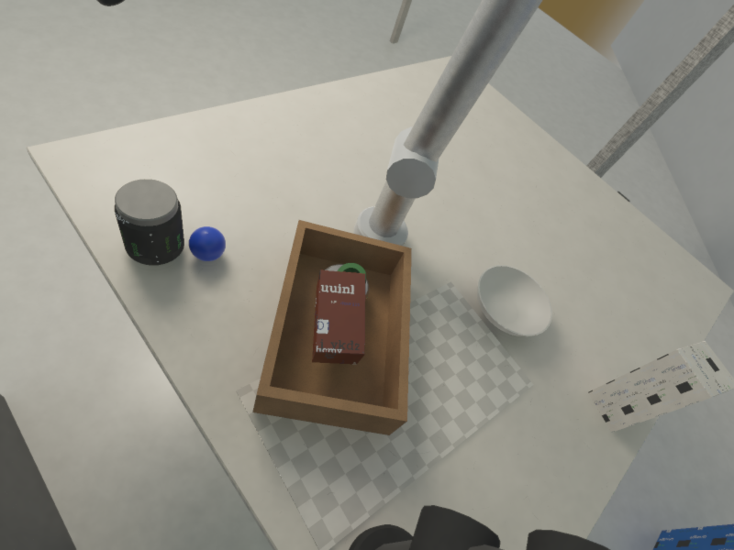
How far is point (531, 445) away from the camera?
2.242 ft

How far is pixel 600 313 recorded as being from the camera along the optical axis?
2.947 ft

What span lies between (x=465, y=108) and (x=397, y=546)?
0.54m

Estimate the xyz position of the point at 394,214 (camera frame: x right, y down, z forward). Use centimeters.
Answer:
(4.7, -10.7, 74.5)

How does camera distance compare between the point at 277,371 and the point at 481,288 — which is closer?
the point at 277,371

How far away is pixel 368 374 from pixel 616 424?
44.1 centimetres

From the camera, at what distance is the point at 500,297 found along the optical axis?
83.3 centimetres

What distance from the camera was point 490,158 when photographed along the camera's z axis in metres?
1.10

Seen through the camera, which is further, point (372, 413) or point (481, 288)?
point (481, 288)

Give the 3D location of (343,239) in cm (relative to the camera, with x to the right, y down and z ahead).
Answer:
(-3.9, -6.0, 71.7)

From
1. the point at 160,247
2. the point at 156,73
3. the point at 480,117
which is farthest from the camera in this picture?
the point at 156,73

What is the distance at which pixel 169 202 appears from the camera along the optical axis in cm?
61.2

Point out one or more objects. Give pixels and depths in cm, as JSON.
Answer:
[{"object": "bowl", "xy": [514, 301], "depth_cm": 83.8}, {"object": "jar", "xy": [150, 221], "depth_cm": 58.9}, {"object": "box", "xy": [339, 318], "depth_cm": 58.2}]

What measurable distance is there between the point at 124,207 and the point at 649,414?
847 millimetres

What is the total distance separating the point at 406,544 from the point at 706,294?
1.02 meters

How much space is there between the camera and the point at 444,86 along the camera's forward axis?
56.1cm

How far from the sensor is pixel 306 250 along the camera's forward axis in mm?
749

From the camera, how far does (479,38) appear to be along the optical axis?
50.3 cm
